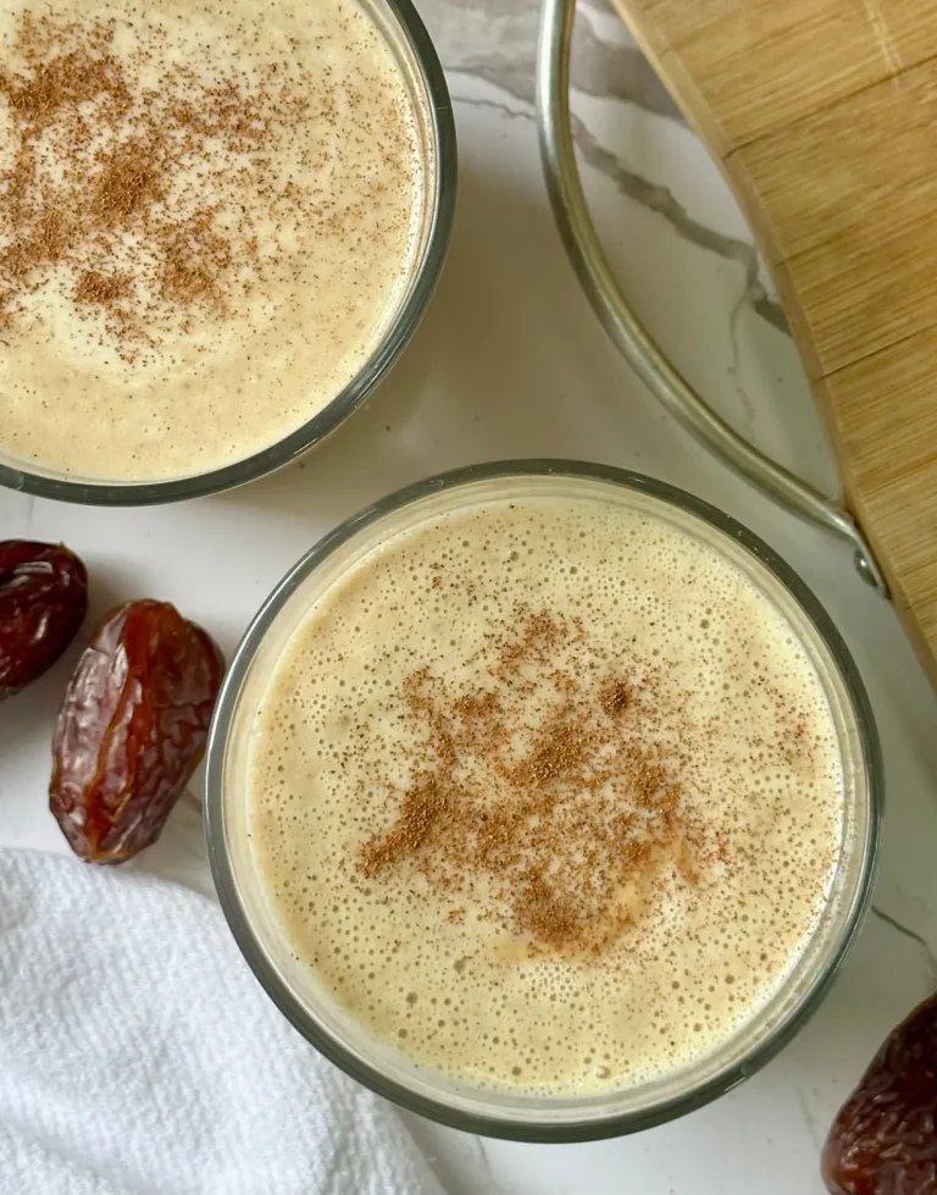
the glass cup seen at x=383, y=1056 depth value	25.1 cm
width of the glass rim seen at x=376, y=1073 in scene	8.9 cm
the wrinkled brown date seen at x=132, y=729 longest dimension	3.8 cm
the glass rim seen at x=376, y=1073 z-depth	24.7 cm
